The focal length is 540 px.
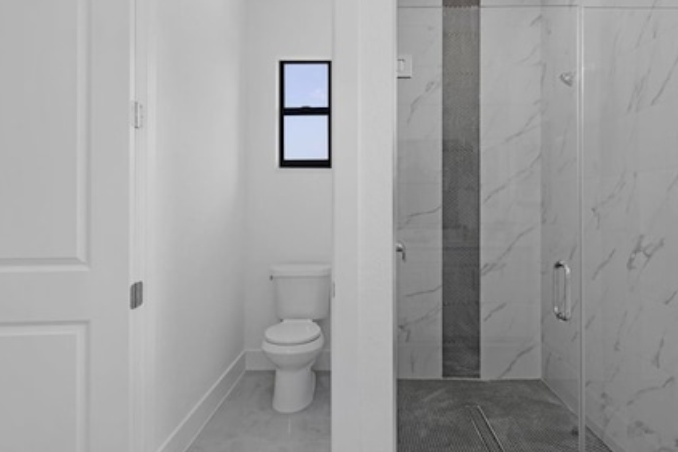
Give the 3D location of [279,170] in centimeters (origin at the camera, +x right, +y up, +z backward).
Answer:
(-43, 41, -400)

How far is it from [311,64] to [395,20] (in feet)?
7.25

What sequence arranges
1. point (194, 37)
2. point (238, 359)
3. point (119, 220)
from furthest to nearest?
point (238, 359)
point (194, 37)
point (119, 220)

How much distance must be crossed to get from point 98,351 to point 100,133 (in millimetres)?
746

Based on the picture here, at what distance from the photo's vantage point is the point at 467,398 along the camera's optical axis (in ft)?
7.21

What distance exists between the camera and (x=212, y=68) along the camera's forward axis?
10.4 feet

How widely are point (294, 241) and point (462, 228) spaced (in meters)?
2.03

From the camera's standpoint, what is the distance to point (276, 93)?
3993 millimetres

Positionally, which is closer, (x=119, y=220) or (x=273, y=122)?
(x=119, y=220)

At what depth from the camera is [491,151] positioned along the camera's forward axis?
2.11 meters

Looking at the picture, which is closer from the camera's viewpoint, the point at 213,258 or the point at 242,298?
the point at 213,258

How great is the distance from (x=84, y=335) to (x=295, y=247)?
2.17 m

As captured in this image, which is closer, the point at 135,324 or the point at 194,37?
the point at 135,324

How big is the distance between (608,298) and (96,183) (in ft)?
6.55

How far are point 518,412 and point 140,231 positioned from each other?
165cm

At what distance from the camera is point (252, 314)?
13.2 ft

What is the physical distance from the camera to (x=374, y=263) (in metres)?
1.97

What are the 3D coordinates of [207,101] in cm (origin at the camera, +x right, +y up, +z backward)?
(-75, 72, -310)

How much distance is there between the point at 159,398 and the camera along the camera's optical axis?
7.89 feet

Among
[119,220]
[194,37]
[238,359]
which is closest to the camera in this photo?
[119,220]

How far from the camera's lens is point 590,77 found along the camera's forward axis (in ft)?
6.91

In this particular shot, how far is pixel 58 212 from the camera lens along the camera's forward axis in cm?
189

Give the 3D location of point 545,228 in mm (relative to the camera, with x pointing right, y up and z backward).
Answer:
(841, -8, -2137)
